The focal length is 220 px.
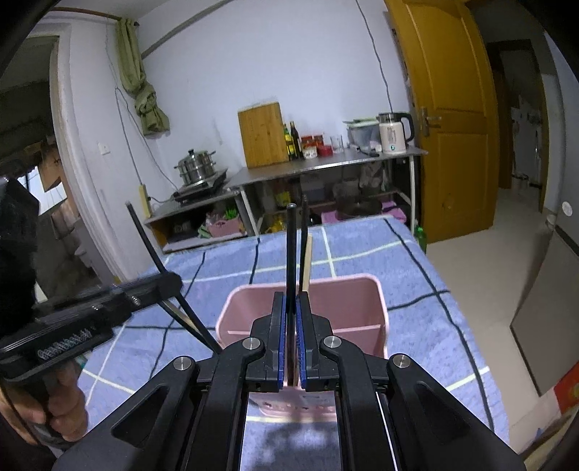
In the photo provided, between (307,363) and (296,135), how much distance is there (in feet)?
5.066

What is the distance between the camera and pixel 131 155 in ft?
3.874

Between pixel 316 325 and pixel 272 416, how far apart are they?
0.705 ft

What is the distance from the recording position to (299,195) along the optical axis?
1.536 m

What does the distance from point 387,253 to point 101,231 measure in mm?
1435

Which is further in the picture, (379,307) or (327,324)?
(379,307)

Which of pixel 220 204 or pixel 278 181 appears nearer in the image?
pixel 220 204

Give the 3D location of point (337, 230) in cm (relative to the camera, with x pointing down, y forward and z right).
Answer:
(-3.3, 53.8, 12.3)

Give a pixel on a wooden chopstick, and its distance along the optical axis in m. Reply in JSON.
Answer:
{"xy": [307, 264], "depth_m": 0.146}

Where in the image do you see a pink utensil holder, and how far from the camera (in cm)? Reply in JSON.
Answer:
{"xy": [347, 293], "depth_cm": 20.9}

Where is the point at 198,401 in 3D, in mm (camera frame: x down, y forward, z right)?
(54, 58, -30)

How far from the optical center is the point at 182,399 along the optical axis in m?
0.049

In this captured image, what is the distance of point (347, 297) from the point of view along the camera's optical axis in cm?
21.1

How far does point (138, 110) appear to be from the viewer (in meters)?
1.170

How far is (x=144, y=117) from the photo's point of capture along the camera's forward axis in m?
1.250

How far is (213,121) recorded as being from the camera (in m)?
1.410

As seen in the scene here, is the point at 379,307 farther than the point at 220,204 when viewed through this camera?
No

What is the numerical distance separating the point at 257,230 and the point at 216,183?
0.393 meters

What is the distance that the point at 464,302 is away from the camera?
953 mm
